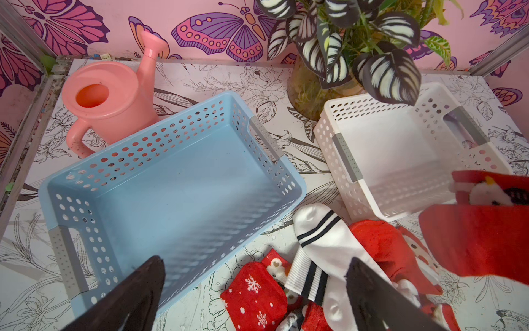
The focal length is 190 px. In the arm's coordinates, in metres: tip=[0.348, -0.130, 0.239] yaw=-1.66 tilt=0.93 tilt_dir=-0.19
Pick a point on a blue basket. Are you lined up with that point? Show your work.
Blue basket: pixel (177, 125)
Spot straight below the gripper: (237, 261)
Error right in the image ≈ -0.109 m
Error up in the image ≈ 0.190 m
Image right, in the arm's axes = (cos(yaw), sin(yaw)) = (cos(-1.66), sin(-1.66)) = (-0.089, -0.996)
Image up, in the arm's axes = (-sin(yaw), cos(yaw)) = (0.996, -0.089)
Move = error right × image right + error up × image up = -0.109 × (-0.089, -0.996) + 0.190 × (0.996, -0.089) = (0.199, 0.092) m
Target = tip + move = (0.348, -0.130) + (0.199, 0.092) = (0.547, -0.038) m
Distance to move = √(0.199² + 0.092²) = 0.219 m
Lined up (within 0.02 m)? 0.219 ≥ 0.02, so no
